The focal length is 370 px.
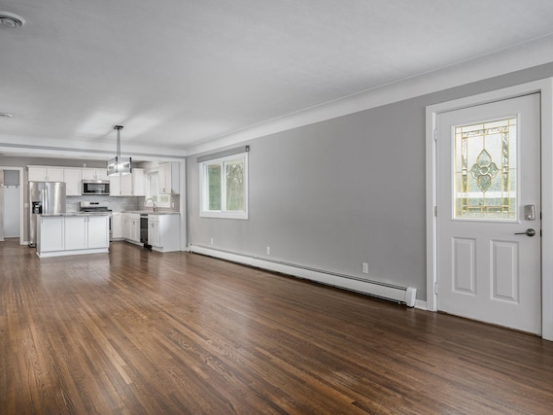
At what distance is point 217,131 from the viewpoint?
6754 mm

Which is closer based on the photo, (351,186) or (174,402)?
(174,402)

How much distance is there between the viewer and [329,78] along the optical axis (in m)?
3.92

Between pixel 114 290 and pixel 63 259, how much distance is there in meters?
3.30

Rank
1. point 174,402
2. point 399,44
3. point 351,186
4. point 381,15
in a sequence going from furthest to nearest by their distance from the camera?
point 351,186
point 399,44
point 381,15
point 174,402

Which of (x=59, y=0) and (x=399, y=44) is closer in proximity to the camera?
(x=59, y=0)

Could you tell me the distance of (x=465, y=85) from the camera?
11.9 feet

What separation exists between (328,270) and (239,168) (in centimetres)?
295

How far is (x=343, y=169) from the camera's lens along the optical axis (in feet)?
15.9

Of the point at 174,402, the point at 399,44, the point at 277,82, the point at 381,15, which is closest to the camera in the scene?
the point at 174,402

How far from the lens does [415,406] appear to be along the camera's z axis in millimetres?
2035

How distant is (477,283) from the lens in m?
3.57

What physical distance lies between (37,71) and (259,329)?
10.6 feet

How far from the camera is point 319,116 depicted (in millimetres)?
5198

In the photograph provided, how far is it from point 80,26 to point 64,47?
1.55 ft

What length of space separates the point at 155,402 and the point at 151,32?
2493mm

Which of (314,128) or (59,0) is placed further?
(314,128)

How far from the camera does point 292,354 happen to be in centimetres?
274

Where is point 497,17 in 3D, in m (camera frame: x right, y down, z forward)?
(1.51, -1.31, 2.62)

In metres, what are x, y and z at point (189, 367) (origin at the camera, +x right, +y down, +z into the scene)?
(-0.59, 1.08, 2.50)

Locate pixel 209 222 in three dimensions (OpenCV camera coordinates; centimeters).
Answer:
(-143, 31, 791)

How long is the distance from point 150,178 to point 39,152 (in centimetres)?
395

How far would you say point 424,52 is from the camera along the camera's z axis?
10.7 ft
